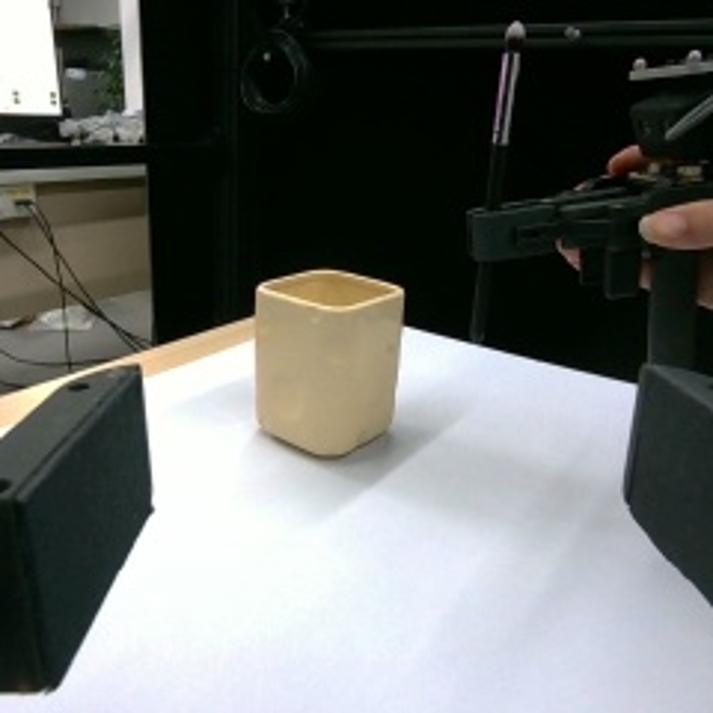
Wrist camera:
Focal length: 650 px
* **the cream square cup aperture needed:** 96 mm.
